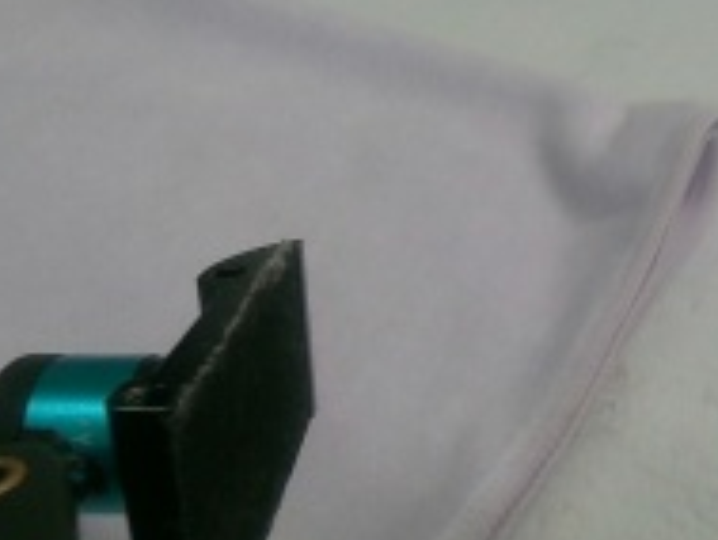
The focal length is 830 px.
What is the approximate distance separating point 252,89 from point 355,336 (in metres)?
0.123

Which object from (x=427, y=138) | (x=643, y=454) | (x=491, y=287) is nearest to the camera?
(x=643, y=454)

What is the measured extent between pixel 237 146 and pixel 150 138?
0.030m

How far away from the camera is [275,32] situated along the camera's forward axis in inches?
12.80

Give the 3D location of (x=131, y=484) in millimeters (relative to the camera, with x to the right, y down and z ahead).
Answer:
(-19, 18, 74)

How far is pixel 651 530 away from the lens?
0.534 ft

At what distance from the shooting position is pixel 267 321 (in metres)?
0.095

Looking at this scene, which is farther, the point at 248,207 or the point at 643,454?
the point at 248,207

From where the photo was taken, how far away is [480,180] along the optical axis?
0.813ft

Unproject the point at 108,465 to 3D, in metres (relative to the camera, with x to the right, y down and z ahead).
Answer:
(-0.022, 0.017, 0.076)

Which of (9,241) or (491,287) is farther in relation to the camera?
(9,241)

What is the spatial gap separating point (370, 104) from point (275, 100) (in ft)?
0.109

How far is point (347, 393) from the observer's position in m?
0.198

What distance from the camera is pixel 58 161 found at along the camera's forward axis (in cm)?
27.9

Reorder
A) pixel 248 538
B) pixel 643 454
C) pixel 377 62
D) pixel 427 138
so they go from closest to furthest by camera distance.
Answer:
pixel 248 538, pixel 643 454, pixel 427 138, pixel 377 62

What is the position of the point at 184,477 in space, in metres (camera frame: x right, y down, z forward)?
(-0.015, 0.018, 0.074)

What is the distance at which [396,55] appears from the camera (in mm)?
304

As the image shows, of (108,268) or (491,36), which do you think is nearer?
(108,268)

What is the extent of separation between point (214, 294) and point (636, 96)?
0.707ft

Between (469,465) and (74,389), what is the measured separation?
0.379 ft

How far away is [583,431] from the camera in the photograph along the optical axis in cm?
18.1

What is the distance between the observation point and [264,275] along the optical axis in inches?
3.84

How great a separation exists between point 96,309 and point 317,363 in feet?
0.208
